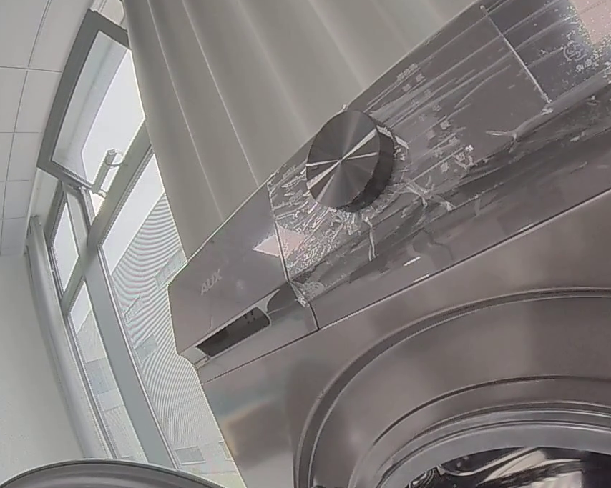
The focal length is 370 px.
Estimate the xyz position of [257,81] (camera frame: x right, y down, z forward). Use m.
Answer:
(-0.139, -0.460, 1.030)

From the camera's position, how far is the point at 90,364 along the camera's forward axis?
2800mm

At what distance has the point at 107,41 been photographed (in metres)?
1.98

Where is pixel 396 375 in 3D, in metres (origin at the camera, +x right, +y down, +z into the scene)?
(0.058, 0.084, 0.225)

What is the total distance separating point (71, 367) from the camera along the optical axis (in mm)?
2880

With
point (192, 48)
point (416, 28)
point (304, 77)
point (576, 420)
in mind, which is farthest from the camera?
point (192, 48)

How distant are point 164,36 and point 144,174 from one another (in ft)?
2.74

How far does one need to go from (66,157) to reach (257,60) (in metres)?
2.33

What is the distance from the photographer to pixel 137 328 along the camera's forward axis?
2216 mm

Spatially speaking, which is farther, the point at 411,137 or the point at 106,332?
the point at 106,332

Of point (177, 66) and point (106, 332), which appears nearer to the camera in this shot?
point (177, 66)

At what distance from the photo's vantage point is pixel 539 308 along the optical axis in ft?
0.53

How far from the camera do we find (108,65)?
2.12 metres

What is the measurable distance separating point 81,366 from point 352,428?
350.9 cm

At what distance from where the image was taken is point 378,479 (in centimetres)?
24.3

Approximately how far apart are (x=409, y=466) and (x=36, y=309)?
13.345 feet

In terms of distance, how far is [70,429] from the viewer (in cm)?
281.5

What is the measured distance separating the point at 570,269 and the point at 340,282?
0.447ft

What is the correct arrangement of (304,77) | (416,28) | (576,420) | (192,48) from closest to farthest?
(576,420) → (416,28) → (304,77) → (192,48)

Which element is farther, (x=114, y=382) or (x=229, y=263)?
(x=114, y=382)

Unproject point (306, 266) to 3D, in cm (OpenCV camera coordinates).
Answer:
(0.1, 1.5, 25.4)

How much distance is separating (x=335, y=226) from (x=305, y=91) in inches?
30.61

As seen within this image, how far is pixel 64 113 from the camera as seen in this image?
2.30 m
